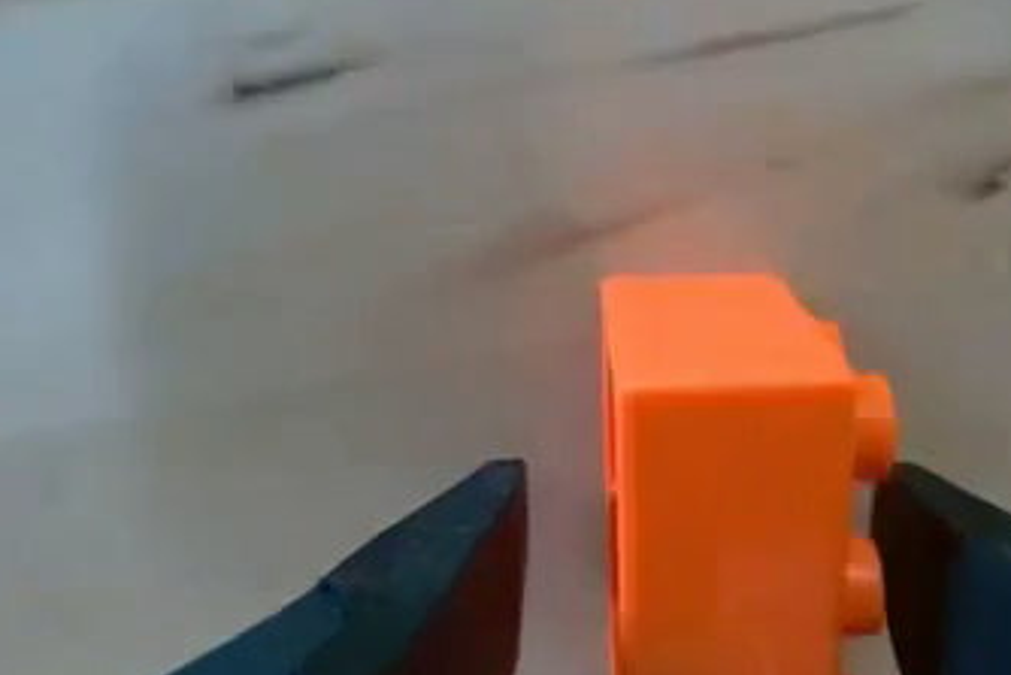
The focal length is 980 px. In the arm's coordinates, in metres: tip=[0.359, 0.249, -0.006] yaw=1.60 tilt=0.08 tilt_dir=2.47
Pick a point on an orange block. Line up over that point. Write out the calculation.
Orange block: pixel (731, 558)
Where the gripper would land: (717, 513)
Gap right in the picture ≈ -0.003 m
Gap up in the picture ≈ 0.008 m, after correcting for the viewing angle (in raw pixels, the point is below the landing spot)
Picture right, in the arm's axes = (cos(yaw), sin(yaw)) = (cos(1.60), sin(1.60)) = (-0.029, 1.000)
Picture up, in the arm's axes = (-sin(yaw), cos(yaw)) = (-1.000, -0.029)
Move = gap right × picture right + gap up × picture up = -0.003 × (-0.029, 1.000) + 0.008 × (-1.000, -0.029) = (-0.008, -0.003) m
New position = tip + move = (0.359, 0.249) + (-0.008, -0.003) = (0.351, 0.246) m
Length of the move = √((-0.008)² + (-0.003)²) = 0.009 m
Lined up before the move (within 0.02 m)? 0.009 < 0.02, so yes
